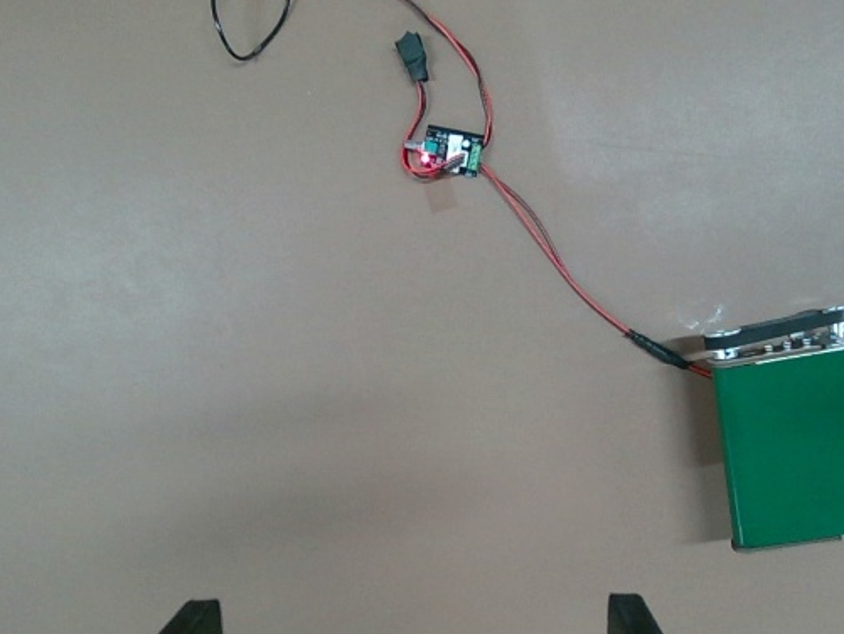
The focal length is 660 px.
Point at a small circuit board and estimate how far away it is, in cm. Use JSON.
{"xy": [445, 142], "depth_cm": 54.4}
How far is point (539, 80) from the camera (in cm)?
54.1
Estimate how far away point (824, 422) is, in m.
0.500
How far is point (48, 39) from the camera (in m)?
0.563
